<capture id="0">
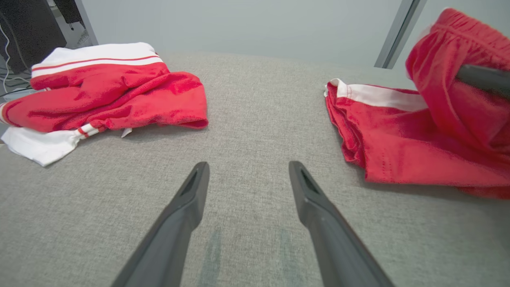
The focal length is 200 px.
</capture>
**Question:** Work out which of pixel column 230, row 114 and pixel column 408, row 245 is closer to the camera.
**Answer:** Pixel column 408, row 245

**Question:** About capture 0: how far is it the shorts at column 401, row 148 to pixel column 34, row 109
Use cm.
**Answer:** 34.2 centimetres

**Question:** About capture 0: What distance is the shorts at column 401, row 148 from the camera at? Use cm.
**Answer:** 16.5 centimetres

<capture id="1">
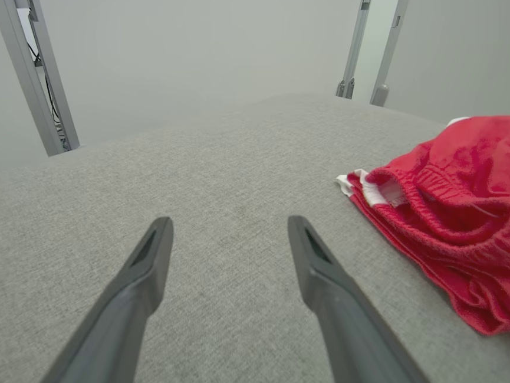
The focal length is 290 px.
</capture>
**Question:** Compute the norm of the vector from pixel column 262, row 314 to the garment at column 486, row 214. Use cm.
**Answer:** 13.3 centimetres

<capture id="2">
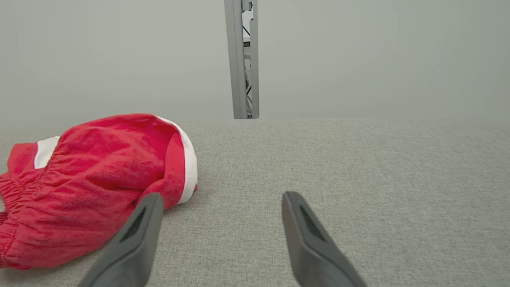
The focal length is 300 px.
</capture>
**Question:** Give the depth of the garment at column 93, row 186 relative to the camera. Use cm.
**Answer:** 19.7 centimetres

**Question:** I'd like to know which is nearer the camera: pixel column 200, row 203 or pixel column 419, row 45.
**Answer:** Pixel column 200, row 203

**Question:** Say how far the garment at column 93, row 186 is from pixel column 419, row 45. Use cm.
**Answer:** 67.6 centimetres

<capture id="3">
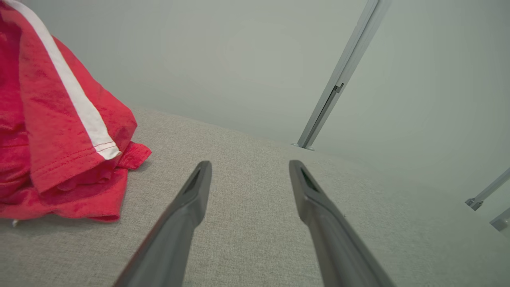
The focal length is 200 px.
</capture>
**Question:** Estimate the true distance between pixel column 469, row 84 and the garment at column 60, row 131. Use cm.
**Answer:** 105.4 centimetres

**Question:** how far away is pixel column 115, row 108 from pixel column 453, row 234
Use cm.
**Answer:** 58.2 centimetres

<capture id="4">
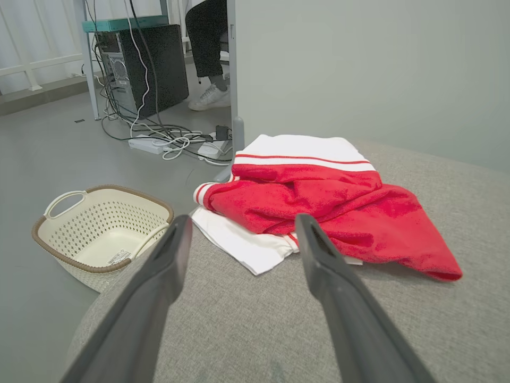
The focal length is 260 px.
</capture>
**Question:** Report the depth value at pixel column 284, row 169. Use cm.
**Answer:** 26.2 centimetres

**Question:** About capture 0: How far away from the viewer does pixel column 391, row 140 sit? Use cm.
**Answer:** 17.0 centimetres

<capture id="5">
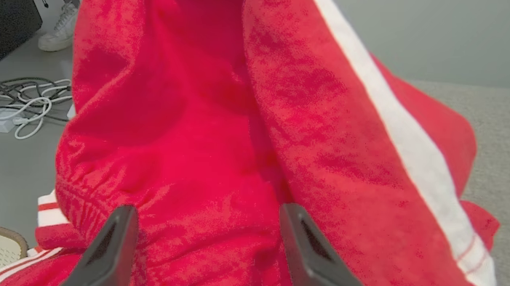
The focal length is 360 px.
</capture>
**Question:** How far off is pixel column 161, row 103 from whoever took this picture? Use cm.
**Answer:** 12.5 centimetres

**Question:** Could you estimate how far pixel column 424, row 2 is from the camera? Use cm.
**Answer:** 51.0 centimetres

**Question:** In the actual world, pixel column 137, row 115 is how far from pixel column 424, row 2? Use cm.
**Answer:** 50.1 centimetres

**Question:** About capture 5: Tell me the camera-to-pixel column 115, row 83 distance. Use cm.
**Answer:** 11.7 centimetres

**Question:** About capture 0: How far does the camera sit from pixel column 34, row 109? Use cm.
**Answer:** 18.8 centimetres

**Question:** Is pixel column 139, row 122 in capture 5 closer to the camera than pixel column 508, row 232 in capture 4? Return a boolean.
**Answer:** True

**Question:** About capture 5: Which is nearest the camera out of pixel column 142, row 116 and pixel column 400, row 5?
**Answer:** Pixel column 142, row 116

